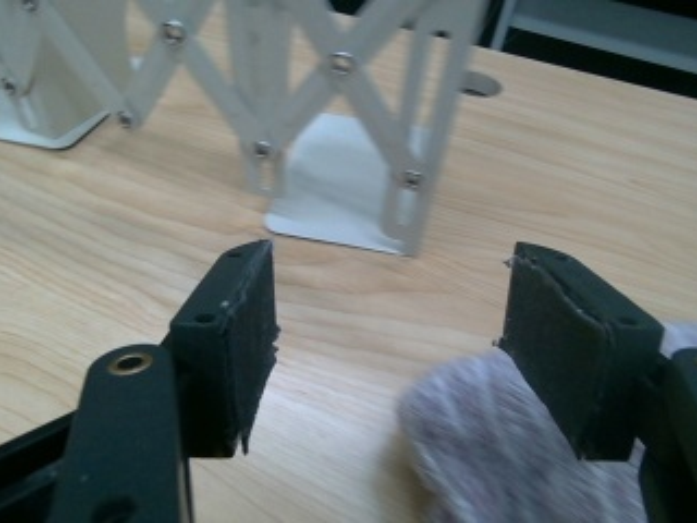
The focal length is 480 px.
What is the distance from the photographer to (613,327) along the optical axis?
0.071m

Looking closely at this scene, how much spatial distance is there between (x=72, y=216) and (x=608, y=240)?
305 mm

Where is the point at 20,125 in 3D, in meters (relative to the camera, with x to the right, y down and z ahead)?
(-0.210, -0.087, 0.303)

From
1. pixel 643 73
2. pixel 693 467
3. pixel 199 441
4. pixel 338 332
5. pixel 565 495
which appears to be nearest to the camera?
pixel 693 467

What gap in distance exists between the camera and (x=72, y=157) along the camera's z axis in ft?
0.954

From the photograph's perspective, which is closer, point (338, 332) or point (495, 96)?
point (338, 332)

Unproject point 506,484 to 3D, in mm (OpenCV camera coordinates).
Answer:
(46, 66, 138)

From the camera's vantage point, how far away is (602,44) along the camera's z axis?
1.560 m

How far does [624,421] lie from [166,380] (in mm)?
70

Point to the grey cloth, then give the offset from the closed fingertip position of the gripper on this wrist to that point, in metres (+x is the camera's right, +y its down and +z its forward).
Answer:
[499, 434], offset (0.035, 0.045, 0.027)

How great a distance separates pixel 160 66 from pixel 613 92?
39.1cm

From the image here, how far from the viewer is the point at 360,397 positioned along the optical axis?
0.645 feet

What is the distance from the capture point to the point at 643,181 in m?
0.327

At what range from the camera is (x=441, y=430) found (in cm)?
14.5

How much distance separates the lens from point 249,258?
0.308 feet

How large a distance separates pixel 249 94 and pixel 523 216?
6.94 inches

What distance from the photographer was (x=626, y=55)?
1.549 meters

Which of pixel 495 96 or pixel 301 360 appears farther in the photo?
pixel 495 96
